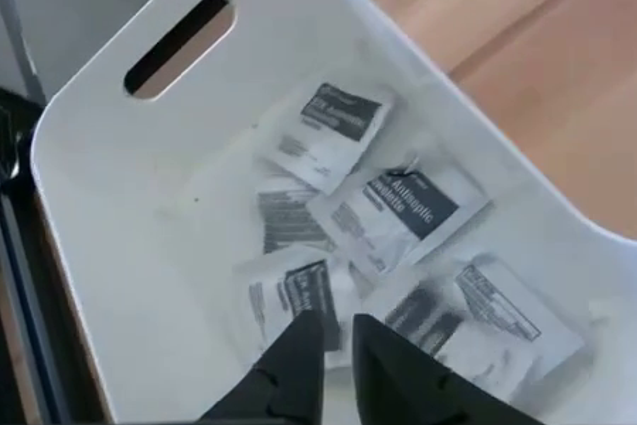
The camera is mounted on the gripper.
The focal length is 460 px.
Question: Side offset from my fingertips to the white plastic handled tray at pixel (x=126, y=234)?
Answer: Left: 8.1 centimeters.

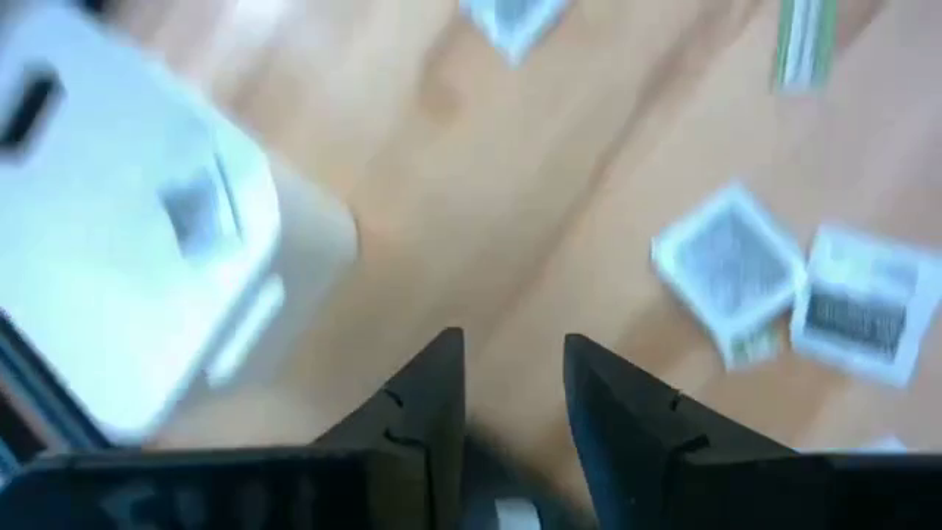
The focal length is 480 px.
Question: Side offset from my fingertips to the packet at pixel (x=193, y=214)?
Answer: Left: 18.3 centimeters.

